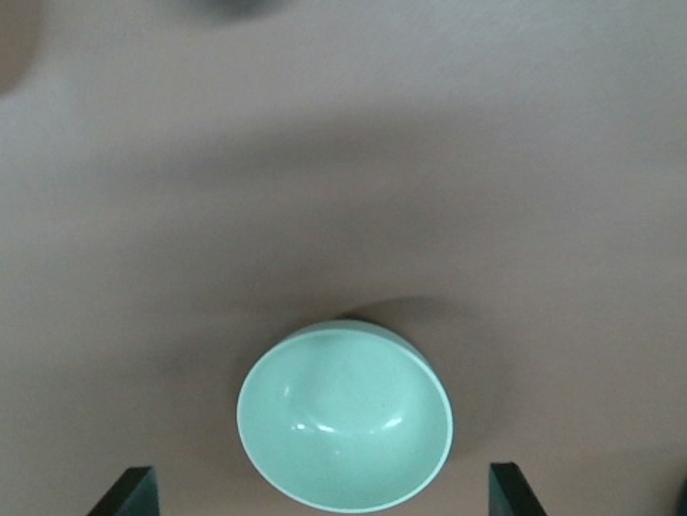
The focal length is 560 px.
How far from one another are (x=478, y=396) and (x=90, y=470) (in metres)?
0.311

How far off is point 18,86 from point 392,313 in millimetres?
278

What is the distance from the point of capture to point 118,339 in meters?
0.409

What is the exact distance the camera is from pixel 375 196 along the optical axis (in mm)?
353

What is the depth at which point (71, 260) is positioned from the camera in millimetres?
392

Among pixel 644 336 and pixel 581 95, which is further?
pixel 644 336

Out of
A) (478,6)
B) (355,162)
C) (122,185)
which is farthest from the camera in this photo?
(122,185)

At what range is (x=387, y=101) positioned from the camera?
33.4 cm

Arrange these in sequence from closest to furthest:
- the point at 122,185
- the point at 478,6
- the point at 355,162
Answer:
1. the point at 478,6
2. the point at 355,162
3. the point at 122,185

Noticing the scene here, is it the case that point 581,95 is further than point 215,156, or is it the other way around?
point 215,156

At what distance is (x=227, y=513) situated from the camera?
1.475 ft

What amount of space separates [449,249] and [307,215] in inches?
3.68

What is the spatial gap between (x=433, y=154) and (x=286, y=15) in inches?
4.62

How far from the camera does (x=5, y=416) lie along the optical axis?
44.3cm

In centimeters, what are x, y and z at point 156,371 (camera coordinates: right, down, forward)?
(-13.7, 8.3, 41.4)

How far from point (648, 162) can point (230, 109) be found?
0.253m

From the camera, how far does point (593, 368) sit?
37.2cm

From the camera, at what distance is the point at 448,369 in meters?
0.387

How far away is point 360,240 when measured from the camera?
1.193 ft

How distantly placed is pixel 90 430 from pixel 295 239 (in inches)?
9.08

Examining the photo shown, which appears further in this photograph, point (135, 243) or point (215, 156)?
point (135, 243)

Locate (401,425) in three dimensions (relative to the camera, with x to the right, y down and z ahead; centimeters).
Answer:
(4.1, 11.6, 38.8)

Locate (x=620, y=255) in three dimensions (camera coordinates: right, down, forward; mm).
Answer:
(174, -2, 346)
